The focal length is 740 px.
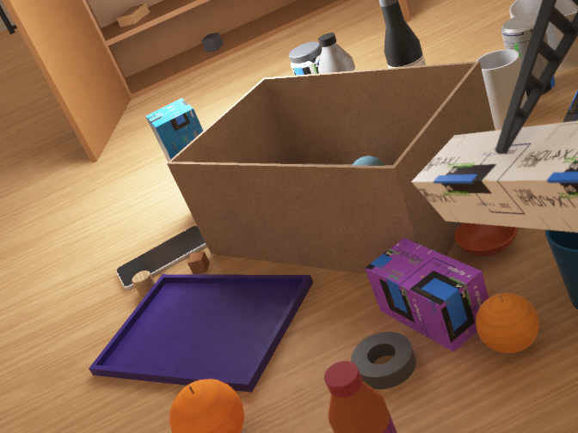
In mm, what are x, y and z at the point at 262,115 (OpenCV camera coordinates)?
(-44, -168, 1226)

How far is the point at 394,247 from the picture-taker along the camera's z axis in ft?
2.906

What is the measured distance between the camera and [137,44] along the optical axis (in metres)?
2.060

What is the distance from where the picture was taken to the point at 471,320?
812 mm

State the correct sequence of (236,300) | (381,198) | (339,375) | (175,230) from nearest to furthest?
(339,375)
(381,198)
(236,300)
(175,230)

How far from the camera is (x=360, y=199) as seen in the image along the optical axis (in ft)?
2.945

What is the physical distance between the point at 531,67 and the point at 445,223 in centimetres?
49.9

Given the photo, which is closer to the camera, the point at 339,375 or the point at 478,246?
the point at 339,375

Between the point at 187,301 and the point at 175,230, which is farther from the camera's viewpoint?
the point at 175,230

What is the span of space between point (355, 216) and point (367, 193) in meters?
0.047

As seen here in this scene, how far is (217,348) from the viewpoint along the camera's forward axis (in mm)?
950

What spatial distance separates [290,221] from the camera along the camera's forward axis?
998 mm

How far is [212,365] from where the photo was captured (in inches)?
36.40

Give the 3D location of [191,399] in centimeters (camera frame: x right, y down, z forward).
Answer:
(-10.3, 19.4, 77.6)

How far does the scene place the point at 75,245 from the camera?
4.412 feet

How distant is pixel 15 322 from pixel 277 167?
54.8 cm

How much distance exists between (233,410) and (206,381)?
4.4 centimetres
